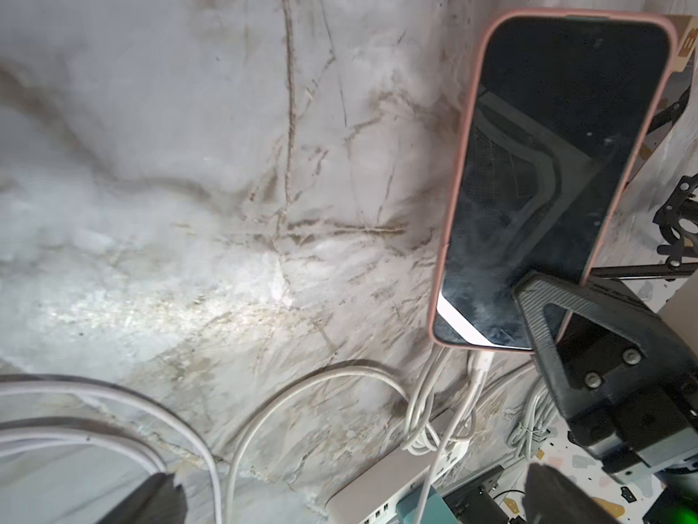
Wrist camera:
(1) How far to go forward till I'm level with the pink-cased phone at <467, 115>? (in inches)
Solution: 4.0 in
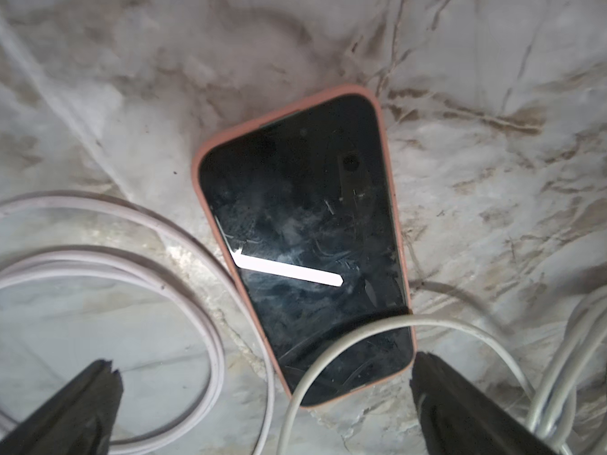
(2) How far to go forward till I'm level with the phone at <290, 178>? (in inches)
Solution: 1.7 in
